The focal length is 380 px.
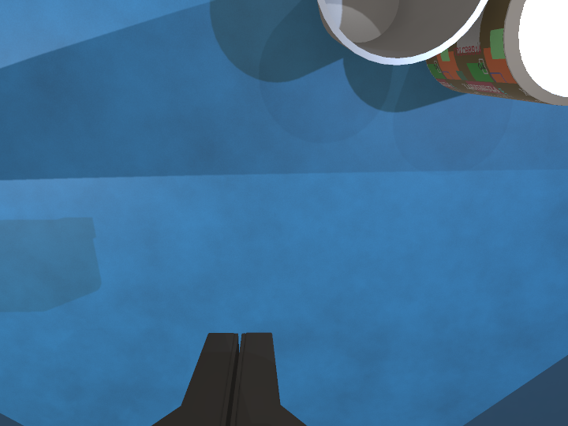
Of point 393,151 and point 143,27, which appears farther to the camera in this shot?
point 393,151

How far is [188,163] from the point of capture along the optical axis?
0.972 feet

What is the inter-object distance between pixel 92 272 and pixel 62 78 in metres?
0.16

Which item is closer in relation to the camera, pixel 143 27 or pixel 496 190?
pixel 143 27

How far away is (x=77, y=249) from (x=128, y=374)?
14.0cm

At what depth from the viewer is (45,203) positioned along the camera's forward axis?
30.7 cm

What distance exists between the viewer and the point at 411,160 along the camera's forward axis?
29.7 cm

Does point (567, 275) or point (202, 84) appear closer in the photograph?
point (202, 84)

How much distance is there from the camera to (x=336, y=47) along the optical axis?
267mm

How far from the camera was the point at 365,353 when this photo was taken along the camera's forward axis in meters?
0.37

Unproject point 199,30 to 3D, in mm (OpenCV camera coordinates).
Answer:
(-59, -128, 262)

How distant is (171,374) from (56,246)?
0.16m

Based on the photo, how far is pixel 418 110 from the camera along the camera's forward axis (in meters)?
0.28

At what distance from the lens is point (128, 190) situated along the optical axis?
0.996 ft

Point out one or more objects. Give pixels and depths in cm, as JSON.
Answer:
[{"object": "can", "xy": [510, 53], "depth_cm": 17.0}]

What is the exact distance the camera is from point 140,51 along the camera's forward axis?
0.874ft

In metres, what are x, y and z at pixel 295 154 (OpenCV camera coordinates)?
(0.009, -0.046, 0.294)

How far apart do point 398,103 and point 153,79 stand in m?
0.18
